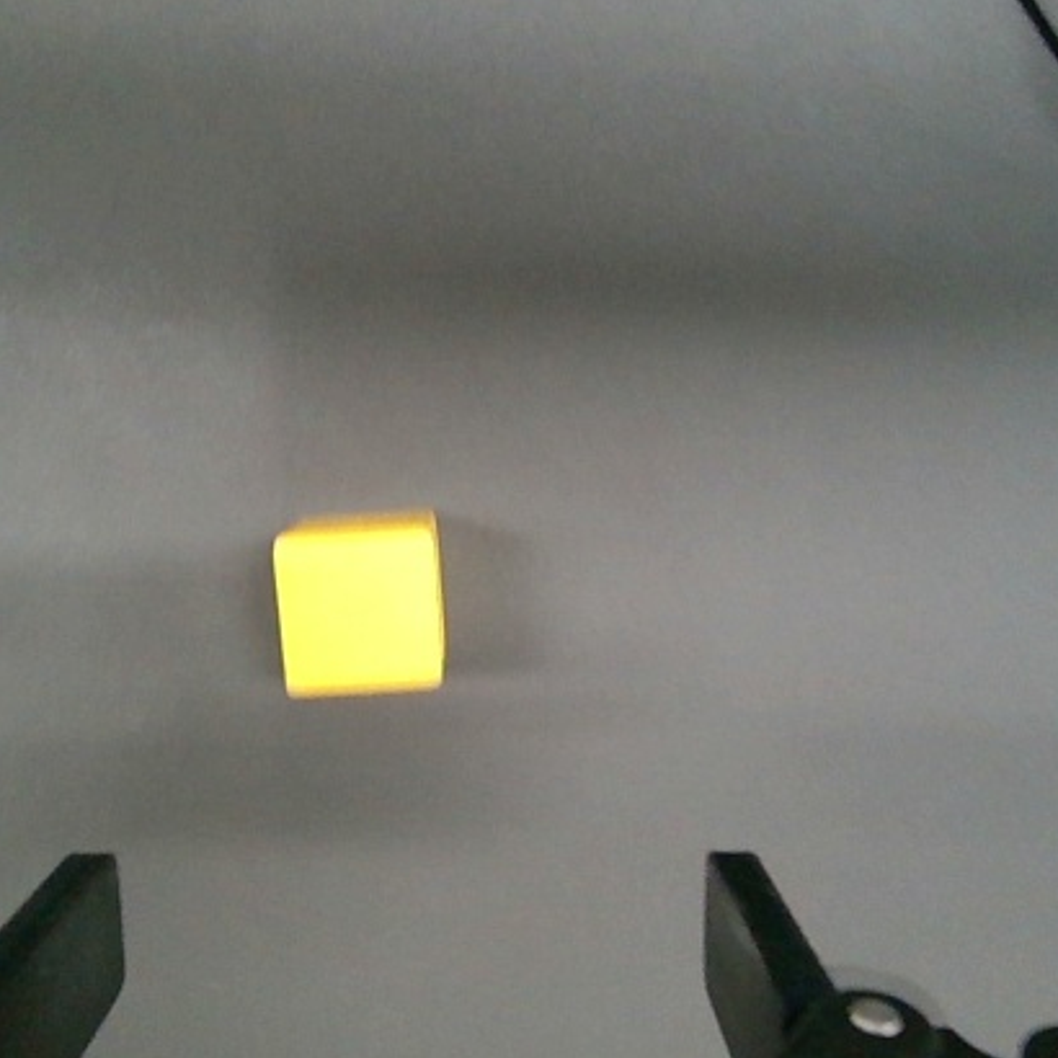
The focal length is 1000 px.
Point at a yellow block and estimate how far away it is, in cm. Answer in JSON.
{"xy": [357, 576], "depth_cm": 31.0}
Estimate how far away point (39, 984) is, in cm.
12.3
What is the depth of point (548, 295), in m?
0.35
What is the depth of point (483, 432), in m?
0.36
